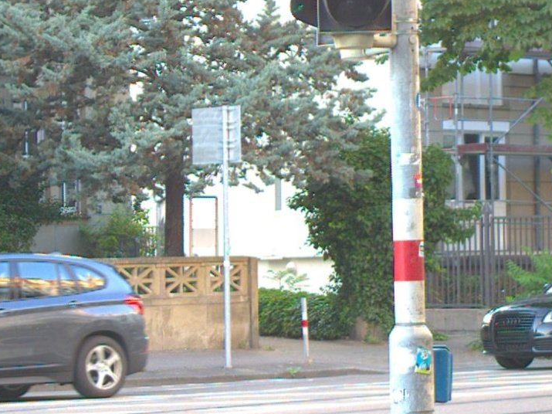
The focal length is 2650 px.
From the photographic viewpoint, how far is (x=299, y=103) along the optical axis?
38199mm

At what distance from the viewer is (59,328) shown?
27.6m

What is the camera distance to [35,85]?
38.3m

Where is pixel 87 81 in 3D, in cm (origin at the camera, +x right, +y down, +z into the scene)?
(-272, -180, 3823)

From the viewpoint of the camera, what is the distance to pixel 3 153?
3981 cm

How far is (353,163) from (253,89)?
1.87 meters

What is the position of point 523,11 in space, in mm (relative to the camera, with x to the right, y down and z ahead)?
(3716, -2908, 40182)

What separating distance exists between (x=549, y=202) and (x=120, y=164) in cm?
1907

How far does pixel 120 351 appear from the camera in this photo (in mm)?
28107

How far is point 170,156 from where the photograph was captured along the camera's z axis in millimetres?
37740

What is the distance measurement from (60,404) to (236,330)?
44.4 ft

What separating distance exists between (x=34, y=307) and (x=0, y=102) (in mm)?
12165

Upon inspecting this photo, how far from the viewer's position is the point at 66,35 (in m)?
38.3

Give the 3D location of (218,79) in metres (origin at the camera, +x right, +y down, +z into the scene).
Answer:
(-0.83, -1.85, 38.51)

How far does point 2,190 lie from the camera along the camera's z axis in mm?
40105

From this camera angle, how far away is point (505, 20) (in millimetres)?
40146
